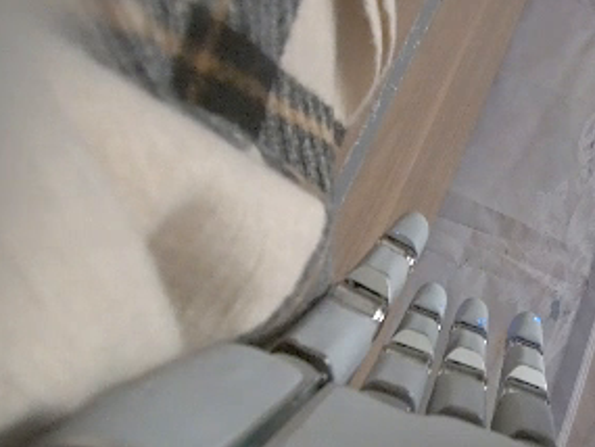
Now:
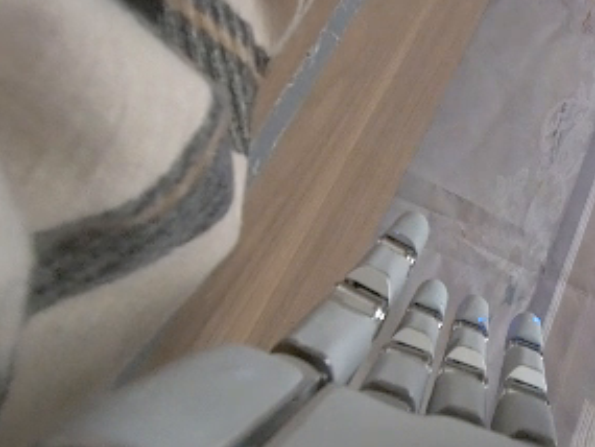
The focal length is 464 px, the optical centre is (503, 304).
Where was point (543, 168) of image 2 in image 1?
[583, 179]
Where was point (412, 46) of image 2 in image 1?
[455, 76]
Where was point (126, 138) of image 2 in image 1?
[269, 274]
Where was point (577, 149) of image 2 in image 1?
out of view
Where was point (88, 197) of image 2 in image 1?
[237, 326]
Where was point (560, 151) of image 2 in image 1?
out of view
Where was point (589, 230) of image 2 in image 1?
out of view
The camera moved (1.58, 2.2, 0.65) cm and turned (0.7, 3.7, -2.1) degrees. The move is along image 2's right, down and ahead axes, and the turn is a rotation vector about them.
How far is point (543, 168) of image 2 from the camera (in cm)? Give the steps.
In image 1: (583, 179)
Lens distortion: small, but non-square pixels can throw off triangulation
Estimated depth ≈ 55.0 cm
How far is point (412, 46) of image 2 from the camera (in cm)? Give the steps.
In image 1: (455, 76)
Lens distortion: small, but non-square pixels can throw off triangulation
Estimated depth ≈ 37.8 cm
